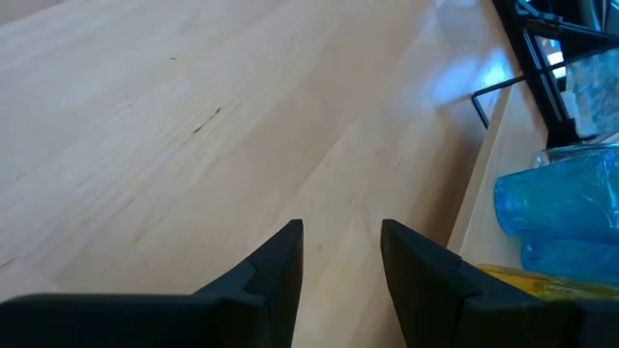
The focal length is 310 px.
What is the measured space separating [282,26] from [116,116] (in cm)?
12.2

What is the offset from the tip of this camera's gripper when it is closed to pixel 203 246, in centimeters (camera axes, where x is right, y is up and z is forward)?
(-6.5, -1.5, 4.7)

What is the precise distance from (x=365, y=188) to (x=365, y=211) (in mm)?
18

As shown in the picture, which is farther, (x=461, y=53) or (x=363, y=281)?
(x=461, y=53)

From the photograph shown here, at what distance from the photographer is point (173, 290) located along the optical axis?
0.475ft

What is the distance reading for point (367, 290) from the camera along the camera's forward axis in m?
0.22

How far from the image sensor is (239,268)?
69mm

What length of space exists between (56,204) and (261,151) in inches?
3.88

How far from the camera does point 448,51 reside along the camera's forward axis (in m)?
0.36

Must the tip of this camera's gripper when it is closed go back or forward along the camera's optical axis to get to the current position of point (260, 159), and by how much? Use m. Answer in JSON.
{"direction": "forward", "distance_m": 0.075}

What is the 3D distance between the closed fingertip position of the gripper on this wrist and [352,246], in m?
0.12

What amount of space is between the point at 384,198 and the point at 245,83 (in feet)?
0.45

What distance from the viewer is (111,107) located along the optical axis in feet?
0.46

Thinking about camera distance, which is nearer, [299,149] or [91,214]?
[91,214]

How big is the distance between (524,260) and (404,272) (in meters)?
0.27

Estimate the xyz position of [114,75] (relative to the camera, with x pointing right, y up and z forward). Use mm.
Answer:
(-90, 46, 141)

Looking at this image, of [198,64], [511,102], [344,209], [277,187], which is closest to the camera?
[198,64]

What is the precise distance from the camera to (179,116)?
0.16 metres

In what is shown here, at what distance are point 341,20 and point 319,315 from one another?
218 millimetres

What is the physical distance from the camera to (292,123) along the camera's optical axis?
0.20 metres

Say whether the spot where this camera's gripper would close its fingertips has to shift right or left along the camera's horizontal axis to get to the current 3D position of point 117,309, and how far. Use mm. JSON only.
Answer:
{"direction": "left", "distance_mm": 32}

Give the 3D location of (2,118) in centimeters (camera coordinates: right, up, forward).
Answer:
(-11.6, 2.2, 11.6)

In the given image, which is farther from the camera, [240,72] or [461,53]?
[461,53]

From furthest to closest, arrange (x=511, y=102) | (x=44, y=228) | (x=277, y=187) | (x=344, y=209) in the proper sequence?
(x=511, y=102) > (x=344, y=209) > (x=277, y=187) > (x=44, y=228)

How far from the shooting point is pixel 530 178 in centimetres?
26.1

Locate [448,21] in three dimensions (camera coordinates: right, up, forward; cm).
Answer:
(16.3, 18.6, 37.1)

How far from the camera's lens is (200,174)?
160 mm
